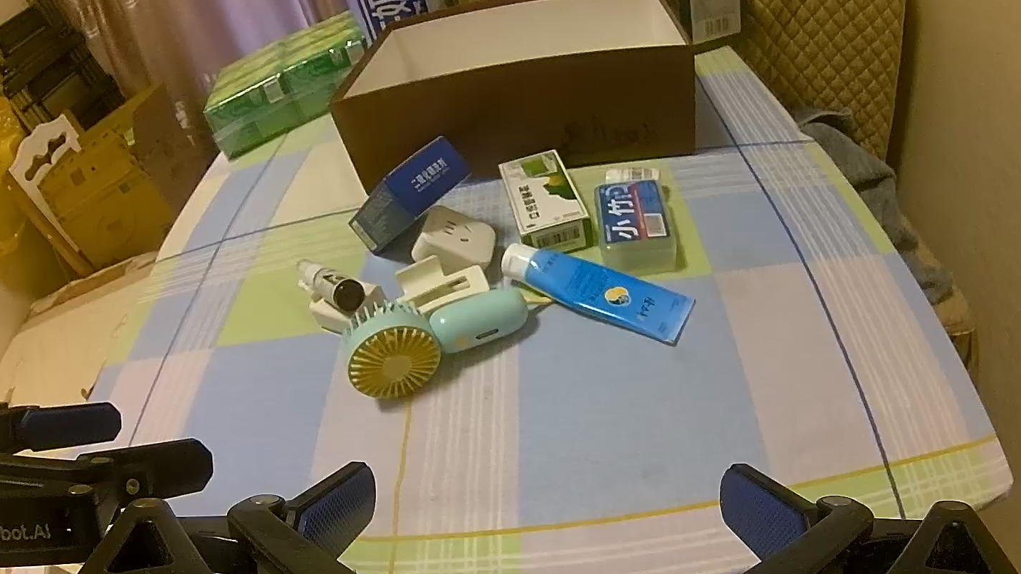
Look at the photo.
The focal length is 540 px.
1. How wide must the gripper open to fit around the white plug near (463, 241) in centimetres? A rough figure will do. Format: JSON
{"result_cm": 6}
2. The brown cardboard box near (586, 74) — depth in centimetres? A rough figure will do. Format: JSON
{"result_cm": 42}
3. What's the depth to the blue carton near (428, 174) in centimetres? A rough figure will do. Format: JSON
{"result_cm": 38}
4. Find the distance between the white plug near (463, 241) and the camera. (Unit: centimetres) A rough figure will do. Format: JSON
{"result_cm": 40}
